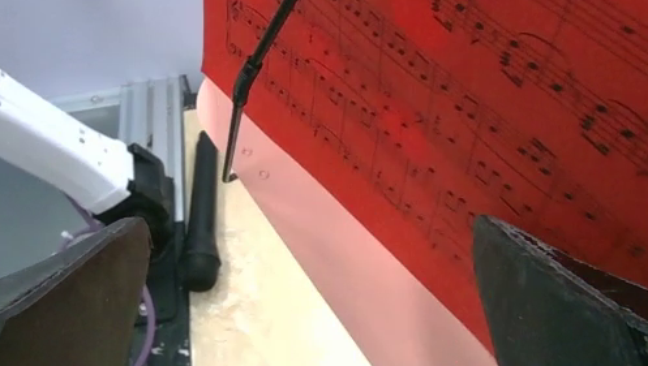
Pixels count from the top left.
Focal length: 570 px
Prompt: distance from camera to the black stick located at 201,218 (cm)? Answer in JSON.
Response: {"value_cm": 68.6}

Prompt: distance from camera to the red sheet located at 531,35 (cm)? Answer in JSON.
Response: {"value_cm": 10.3}

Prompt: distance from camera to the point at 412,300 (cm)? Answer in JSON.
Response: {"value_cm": 18.7}

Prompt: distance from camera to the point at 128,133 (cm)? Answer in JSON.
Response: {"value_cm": 80.3}

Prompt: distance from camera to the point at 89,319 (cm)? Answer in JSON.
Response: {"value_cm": 10.9}

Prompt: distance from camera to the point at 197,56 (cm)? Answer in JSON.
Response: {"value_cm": 83.5}

